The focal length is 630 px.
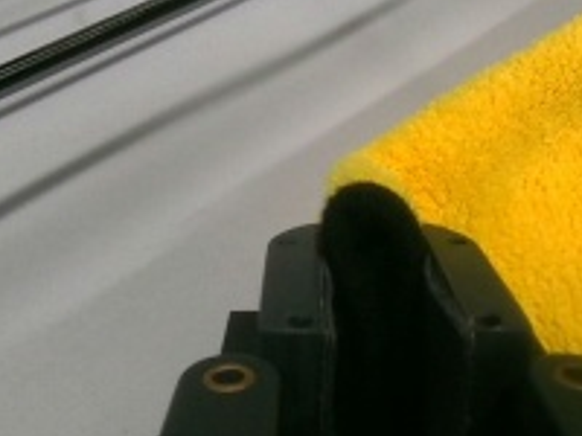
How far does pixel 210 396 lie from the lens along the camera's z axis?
66 millimetres

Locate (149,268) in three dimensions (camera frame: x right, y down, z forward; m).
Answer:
(-0.026, 0.010, 0.118)

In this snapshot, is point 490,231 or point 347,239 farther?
point 490,231

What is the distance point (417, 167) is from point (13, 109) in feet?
0.271

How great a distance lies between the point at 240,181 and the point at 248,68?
0.031 m

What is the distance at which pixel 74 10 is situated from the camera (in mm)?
145

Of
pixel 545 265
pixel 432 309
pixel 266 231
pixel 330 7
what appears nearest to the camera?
pixel 432 309

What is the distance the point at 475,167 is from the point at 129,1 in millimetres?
90

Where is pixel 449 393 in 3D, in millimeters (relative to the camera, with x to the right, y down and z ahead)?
(19, 22, 76)

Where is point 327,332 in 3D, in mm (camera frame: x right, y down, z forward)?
(4, 14, 74)

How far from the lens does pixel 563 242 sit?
0.357ft

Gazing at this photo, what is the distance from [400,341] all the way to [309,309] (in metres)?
0.016

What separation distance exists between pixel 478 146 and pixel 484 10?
0.078 m

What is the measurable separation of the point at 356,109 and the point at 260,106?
0.022m

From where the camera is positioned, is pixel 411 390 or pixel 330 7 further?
pixel 330 7

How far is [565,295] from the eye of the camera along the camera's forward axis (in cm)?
10.2

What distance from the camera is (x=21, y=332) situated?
0.354ft

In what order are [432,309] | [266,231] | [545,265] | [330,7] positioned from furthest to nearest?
1. [330,7]
2. [266,231]
3. [545,265]
4. [432,309]

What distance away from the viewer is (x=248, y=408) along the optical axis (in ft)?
0.209

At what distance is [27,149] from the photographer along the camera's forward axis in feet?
0.412

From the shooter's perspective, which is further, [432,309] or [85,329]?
[85,329]

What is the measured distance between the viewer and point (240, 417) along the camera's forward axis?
0.205ft

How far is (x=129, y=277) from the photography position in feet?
0.381
